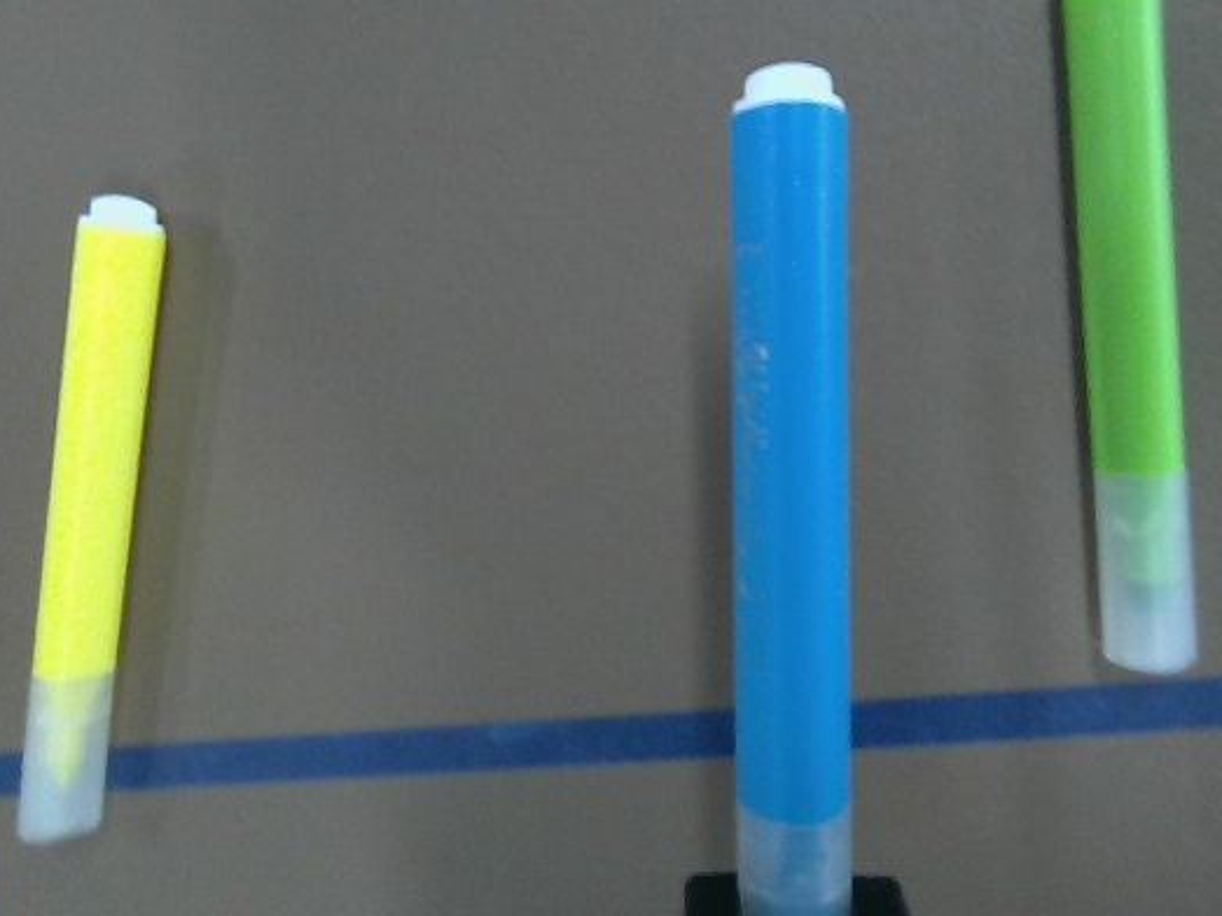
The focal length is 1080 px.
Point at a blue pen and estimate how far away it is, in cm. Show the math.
Pixel: (788, 127)
Endpoints: (735, 489), (847, 489)
Apparent size = 847 - 735 = 112 px
Physical size ≈ 1.4 cm
Distance = focal length × physical size / apparent size = 1080 × 1.4 / 112 = 13.5 cm
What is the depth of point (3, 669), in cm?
21.8
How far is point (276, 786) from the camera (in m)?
0.214
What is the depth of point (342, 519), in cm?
21.1
